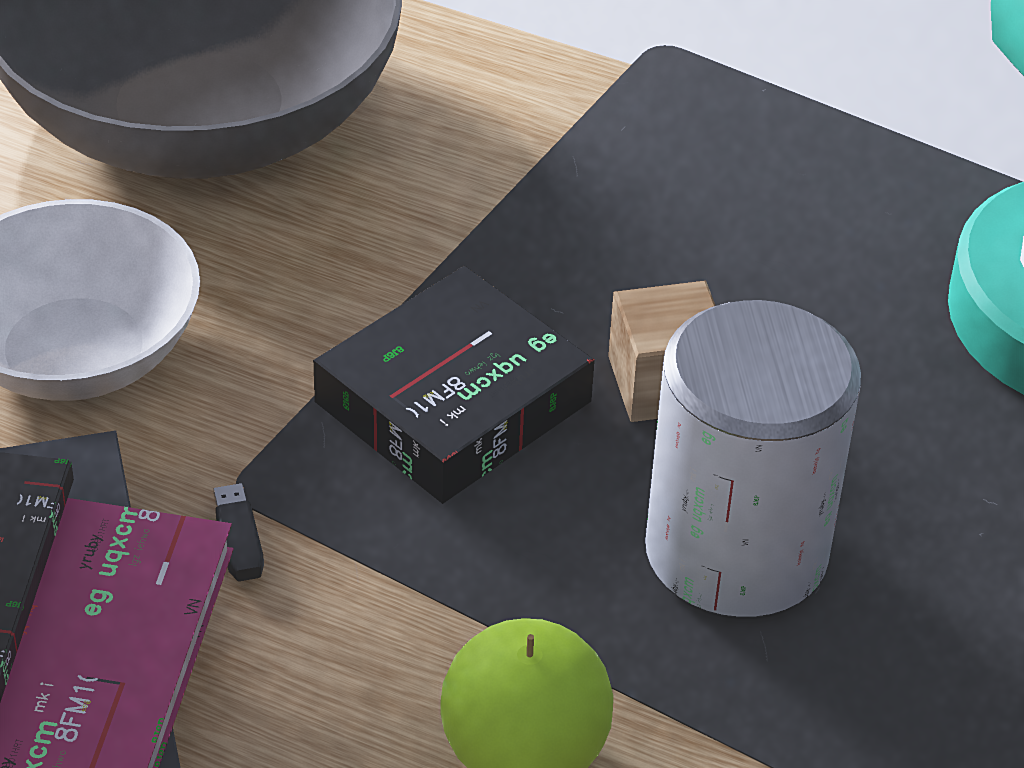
sensor-to-USB stick at column 240, row 532 distance (inches) ... 39.8
the USB stick at column 240, row 532 ↔ the box at column 453, row 382 distance (inches) ... 4.4
depth at the spot at pixel column 231, row 70 (inches) ... 48.4
